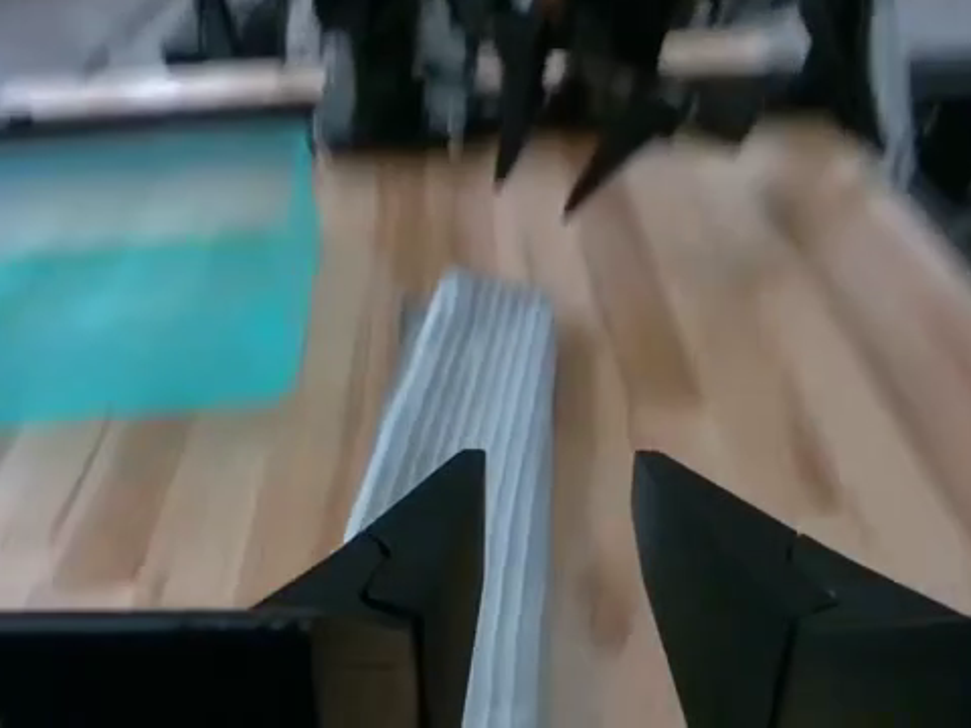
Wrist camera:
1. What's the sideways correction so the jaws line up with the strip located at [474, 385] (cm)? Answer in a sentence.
The side offset from the fingertips to the strip located at [474, 385] works out to 2.9 cm left.
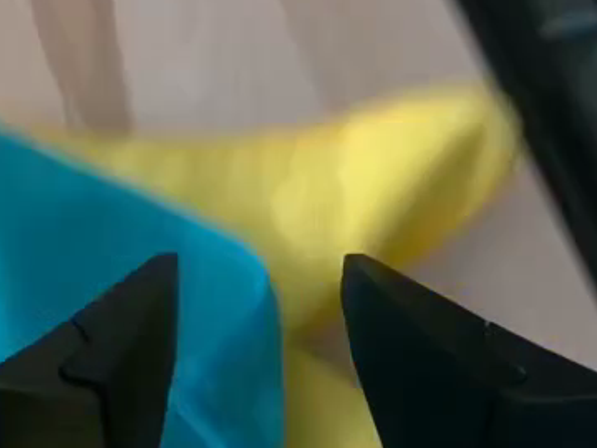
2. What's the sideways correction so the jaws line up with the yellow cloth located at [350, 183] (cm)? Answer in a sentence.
The side offset from the fingertips to the yellow cloth located at [350, 183] works out to 2.3 cm right.
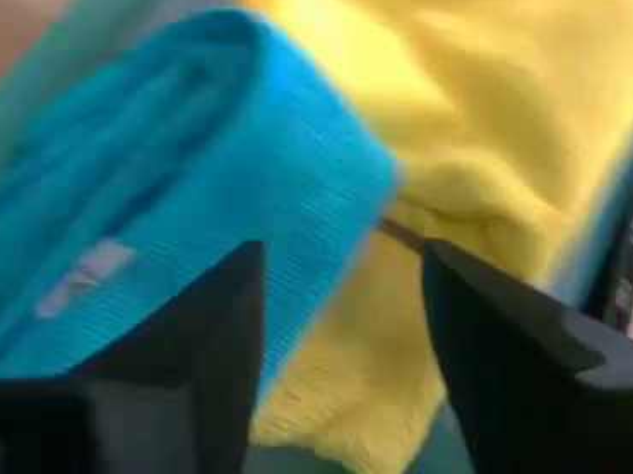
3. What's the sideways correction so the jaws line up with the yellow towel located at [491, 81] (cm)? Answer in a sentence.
The side offset from the fingertips to the yellow towel located at [491, 81] works out to 6.2 cm right.
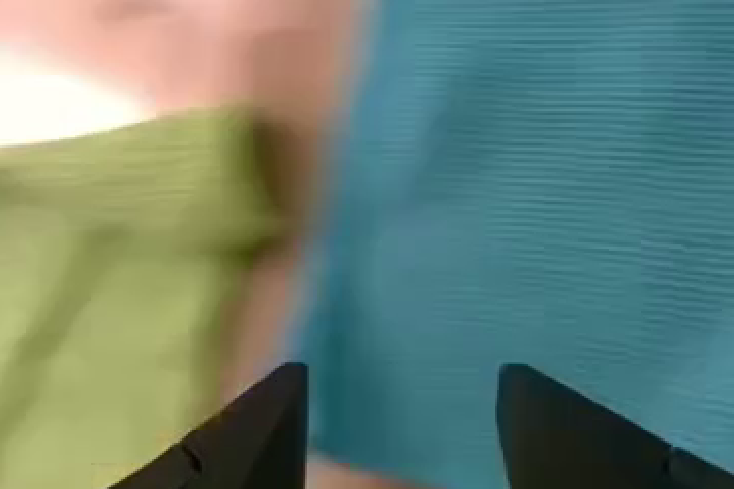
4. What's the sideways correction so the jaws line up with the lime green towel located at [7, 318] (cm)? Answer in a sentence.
The side offset from the fingertips to the lime green towel located at [7, 318] works out to 15.1 cm left.
